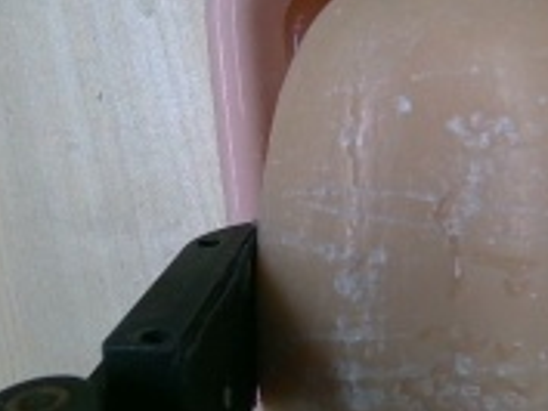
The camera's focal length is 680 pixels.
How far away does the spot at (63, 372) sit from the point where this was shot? About 16.0 cm
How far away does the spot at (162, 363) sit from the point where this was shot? About 6.8 cm
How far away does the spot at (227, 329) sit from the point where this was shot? About 8.1 cm
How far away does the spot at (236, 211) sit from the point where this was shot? About 10.0 cm
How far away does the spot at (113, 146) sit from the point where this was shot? About 15.4 cm
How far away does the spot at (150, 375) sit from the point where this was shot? About 6.9 cm
